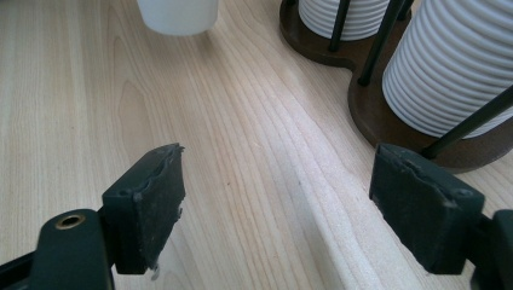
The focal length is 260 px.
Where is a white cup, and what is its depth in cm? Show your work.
Location: (176, 17)
Edge pixels: (143, 17), (215, 17)
Size in pixels = 215 - 143 = 72 px
Physical size ≈ 5.0 cm
Distance = focal length · physical size / size in pixels = 260 · 5.0 / 72 = 18.1 cm
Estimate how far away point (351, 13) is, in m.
0.183
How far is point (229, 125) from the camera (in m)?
0.196
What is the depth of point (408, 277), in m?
0.143
